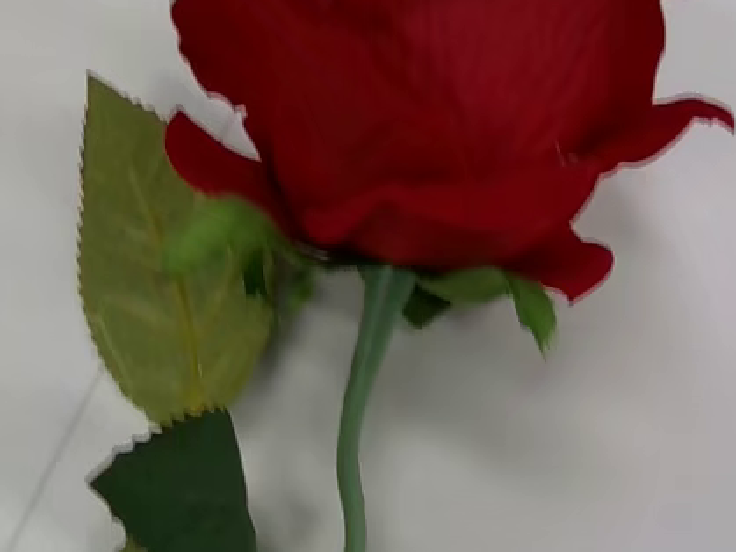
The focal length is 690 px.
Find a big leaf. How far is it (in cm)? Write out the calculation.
Pixel: (167, 347)
Opposite edges: (82, 157), (227, 402)
Size in pixels = sqrt((227 - 82)^2 + (402 - 157)^2) = 285 px
Physical size: about 6.0 cm
Depth = focal length * physical size / size in pixels = 690 * 6.0 / 285 = 14.5 cm
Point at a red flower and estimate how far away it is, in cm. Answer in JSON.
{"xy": [429, 72], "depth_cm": 9.0}
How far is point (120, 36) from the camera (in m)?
0.16
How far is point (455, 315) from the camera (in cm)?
15.8
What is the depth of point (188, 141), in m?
0.12
